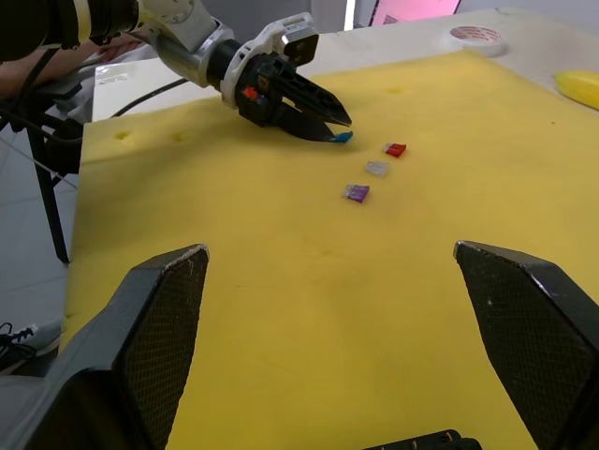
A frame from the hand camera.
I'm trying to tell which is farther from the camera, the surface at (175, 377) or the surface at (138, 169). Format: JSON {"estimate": "surface at (138, 169)"}
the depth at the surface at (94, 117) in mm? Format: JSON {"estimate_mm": 409}
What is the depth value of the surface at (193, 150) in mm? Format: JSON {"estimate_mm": 337}
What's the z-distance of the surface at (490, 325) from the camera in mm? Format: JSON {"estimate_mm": 88}
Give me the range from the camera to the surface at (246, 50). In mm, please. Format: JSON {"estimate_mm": 341}
